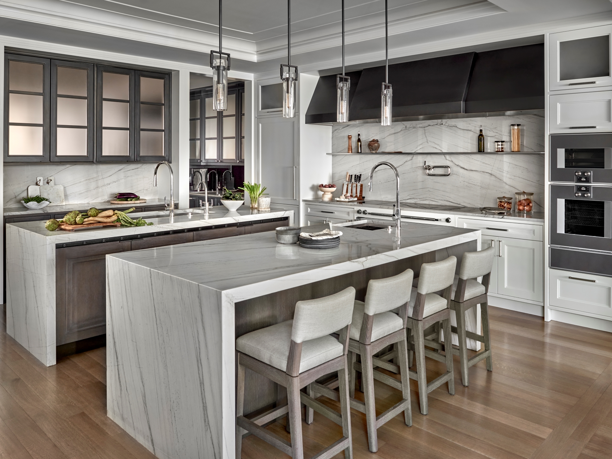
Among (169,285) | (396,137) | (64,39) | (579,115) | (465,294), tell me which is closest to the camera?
(169,285)

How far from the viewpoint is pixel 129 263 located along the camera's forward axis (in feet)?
8.60

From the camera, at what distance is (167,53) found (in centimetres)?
585

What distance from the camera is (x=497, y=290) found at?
5076mm

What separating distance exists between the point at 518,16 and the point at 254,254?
3213 millimetres

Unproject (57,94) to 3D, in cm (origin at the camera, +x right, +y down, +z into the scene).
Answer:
(-271, -147, 549)

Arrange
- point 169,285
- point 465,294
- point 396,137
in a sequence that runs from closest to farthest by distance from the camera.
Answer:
1. point 169,285
2. point 465,294
3. point 396,137

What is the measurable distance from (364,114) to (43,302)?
4022 millimetres

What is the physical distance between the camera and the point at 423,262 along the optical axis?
12.6ft

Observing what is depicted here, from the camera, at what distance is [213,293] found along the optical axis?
212 cm

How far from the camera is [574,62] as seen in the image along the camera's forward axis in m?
4.38

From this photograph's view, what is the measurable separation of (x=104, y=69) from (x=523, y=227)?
489cm

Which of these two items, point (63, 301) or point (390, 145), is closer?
point (63, 301)

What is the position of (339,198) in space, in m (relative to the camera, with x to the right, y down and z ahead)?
(0.44, -0.41, 6.62)

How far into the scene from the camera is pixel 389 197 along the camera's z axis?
6.63 meters

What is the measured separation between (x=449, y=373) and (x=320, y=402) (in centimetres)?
91

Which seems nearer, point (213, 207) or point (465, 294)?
point (465, 294)

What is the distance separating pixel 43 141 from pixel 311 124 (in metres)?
3.26

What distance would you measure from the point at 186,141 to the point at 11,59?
2094 mm

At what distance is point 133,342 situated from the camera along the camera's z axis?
8.70ft

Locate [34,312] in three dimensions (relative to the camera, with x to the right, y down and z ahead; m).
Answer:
(-2.05, 0.62, 3.77)

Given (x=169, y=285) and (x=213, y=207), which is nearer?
(x=169, y=285)

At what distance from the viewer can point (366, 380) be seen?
257cm
